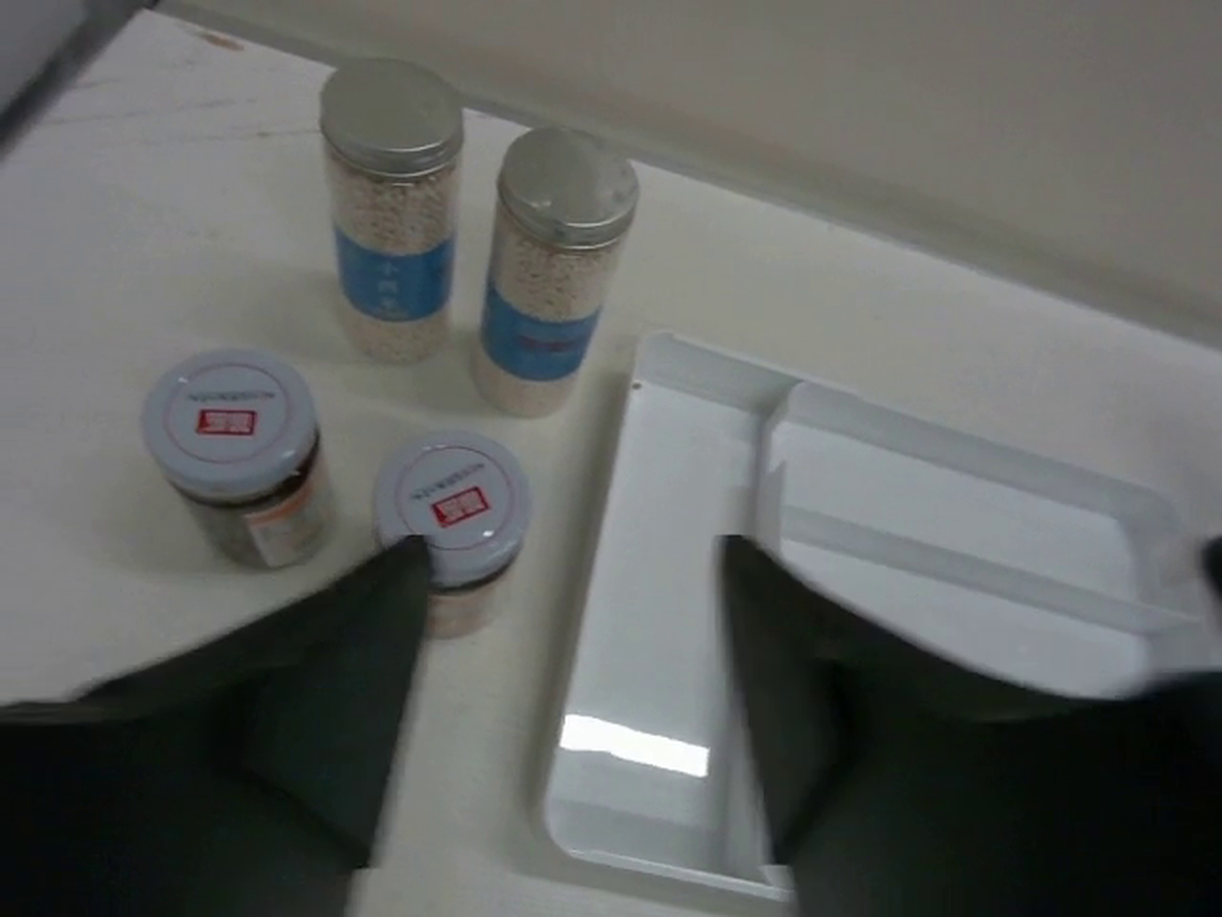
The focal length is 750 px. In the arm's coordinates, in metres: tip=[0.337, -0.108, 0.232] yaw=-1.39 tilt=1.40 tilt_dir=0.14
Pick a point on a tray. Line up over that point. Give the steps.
Tray: at (736, 444)
Going straight down, the gripper lands at: (473, 741)
Error right in the picture ≈ 0.140 m
Error up in the picture ≈ 0.173 m
Picture right, in the arm's axes = (cos(yaw), sin(yaw)) = (cos(-1.39), sin(-1.39)) = (0.180, -0.984)
Picture up, in the arm's axes = (-sin(yaw), cos(yaw)) = (0.984, 0.180)
Move = error right * picture right + error up * picture up = 0.140 * (0.180, -0.984) + 0.173 * (0.984, 0.180) = (0.195, -0.107) m
Goal = tip + move = (0.337, -0.108) + (0.195, -0.107) = (0.532, -0.215) m
Length of the move = sqrt(0.195^2 + (-0.107)^2) = 0.222 m
Already lined up (within 0.02 m)? 0.222 >= 0.02, so no
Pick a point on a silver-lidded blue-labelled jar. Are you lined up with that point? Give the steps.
Silver-lidded blue-labelled jar: at (392, 115)
Going straight down, the gripper lands at: (473, 741)
Error right in the picture ≈ -0.065 m
Error up in the picture ≈ 0.214 m
Picture right, in the arm's axes = (cos(yaw), sin(yaw)) = (cos(-1.39), sin(-1.39)) = (0.180, -0.984)
Picture up, in the arm's axes = (-sin(yaw), cos(yaw)) = (0.984, 0.180)
Move = error right * picture right + error up * picture up = -0.065 * (0.180, -0.984) + 0.214 * (0.984, 0.180) = (0.199, 0.102) m
Goal = tip + move = (0.337, -0.108) + (0.199, 0.102) = (0.536, -0.006) m
Length of the move = sqrt(0.199^2 + 0.102^2) = 0.224 m
Lined up (within 0.02 m)? 0.224 >= 0.02, so no
